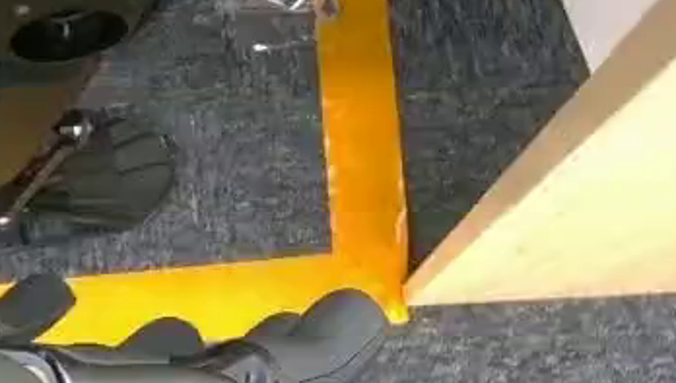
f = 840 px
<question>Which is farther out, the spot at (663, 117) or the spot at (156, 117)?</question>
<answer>the spot at (156, 117)</answer>
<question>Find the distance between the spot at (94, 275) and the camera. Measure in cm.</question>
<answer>67.9 cm</answer>
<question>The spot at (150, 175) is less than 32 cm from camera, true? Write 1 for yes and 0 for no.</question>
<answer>0</answer>
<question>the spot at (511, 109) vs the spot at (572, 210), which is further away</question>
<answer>the spot at (511, 109)</answer>
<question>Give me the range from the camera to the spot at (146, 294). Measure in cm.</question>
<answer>67.9 cm</answer>
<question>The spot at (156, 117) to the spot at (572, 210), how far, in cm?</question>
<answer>44.3 cm</answer>
